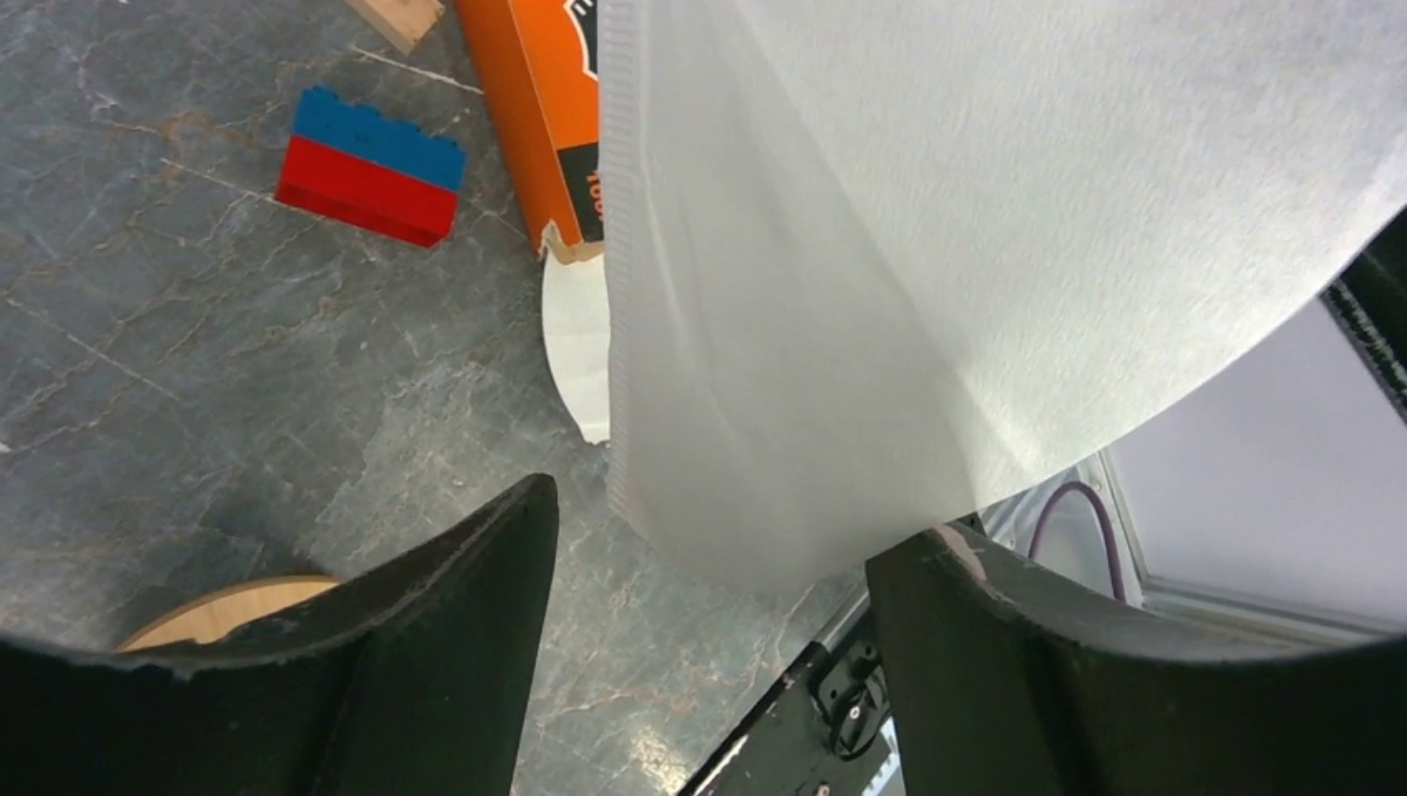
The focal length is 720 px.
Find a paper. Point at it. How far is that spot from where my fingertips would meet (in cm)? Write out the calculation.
Where the fingertips would meet: at (705, 490), depth ≈ 14.9 cm
Paper: at (974, 208), depth ≈ 8.9 cm
Ahead = object depth − fingertip depth = 8.9 − 14.9 = -6.0 cm
Right of the fingertips ≈ 3.4 cm
Down from the fingertips ≈ -4.3 cm
Total distance = √(ahead² + right² + down²) = √((-6.0)² + 3.4² + (-4.3)²) = 8.1 cm
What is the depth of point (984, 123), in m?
0.09
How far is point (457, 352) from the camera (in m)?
0.34
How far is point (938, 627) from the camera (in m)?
0.10
